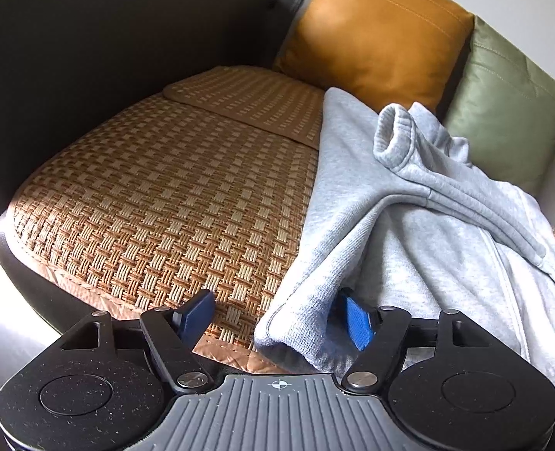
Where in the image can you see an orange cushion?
[374,30]

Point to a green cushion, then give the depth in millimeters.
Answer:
(506, 103), 513 millimeters

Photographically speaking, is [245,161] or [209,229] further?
[245,161]

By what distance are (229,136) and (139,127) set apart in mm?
99

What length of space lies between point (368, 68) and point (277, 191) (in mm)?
512

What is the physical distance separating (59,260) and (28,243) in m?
0.036

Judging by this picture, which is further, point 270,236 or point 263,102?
point 263,102

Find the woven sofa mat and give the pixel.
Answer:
[157, 204]

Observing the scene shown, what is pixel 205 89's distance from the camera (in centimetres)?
38.8

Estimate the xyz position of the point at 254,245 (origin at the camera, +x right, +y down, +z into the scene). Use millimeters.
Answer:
(-16, 14, 197)

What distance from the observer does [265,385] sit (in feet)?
0.198

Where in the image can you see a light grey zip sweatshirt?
[401, 243]

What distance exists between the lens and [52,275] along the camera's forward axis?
14.6 cm

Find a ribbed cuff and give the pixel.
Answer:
(393, 134)

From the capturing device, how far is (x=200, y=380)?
61mm

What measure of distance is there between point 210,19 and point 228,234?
1.602 feet

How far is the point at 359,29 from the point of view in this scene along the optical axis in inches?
21.07

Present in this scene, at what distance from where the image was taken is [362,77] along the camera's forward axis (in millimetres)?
590

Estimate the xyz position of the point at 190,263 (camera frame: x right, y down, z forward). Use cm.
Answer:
(-5.5, 2.4, 17.4)

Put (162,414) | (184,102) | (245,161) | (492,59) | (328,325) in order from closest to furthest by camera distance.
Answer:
(162,414) → (328,325) → (245,161) → (184,102) → (492,59)

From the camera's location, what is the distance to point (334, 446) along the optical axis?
4.1 centimetres

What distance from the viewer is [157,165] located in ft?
0.747
